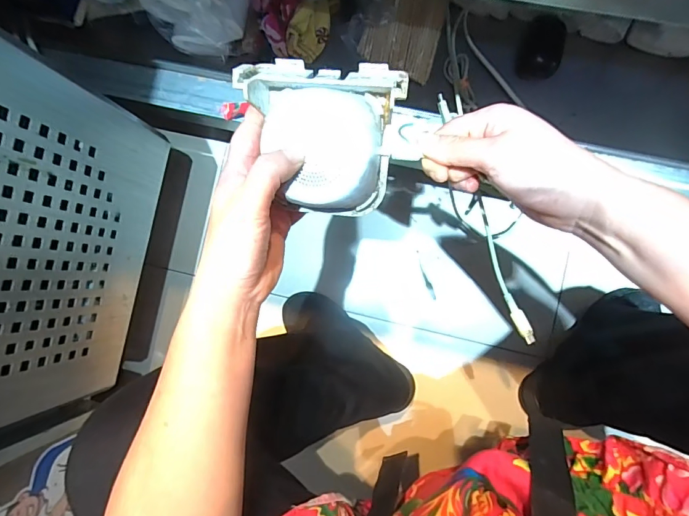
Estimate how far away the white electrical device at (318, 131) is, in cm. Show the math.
Opposite edges: (231, 82), (408, 82)
Physical size ≈ 12.2 cm
Size in pixels = 408 - 231 = 177 px
Focal length ≈ 420 px
Distance = focal length · physical size / size in pixels = 420 · 12.2 / 177 = 28.9 cm
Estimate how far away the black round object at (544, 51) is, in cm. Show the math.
Opposite edges: (547, 14), (535, 80)
Physical size ≈ 7.7 cm
Size in pixels = √((547 - 535)² + (80 - 14)²) = 67 px
Distance = focal length · physical size / size in pixels = 420 · 7.7 / 67 = 48.3 cm
